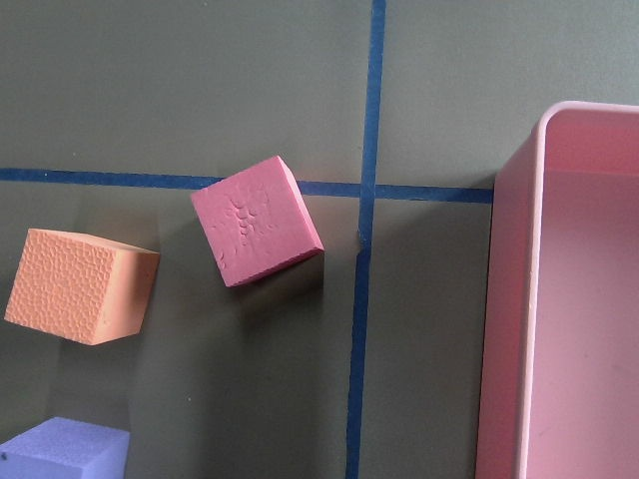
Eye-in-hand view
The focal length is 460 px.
the top block located at (254,217)_width (centimeters): 6
lens-to-bottom block located at (61,448) distance (centimeters): 30
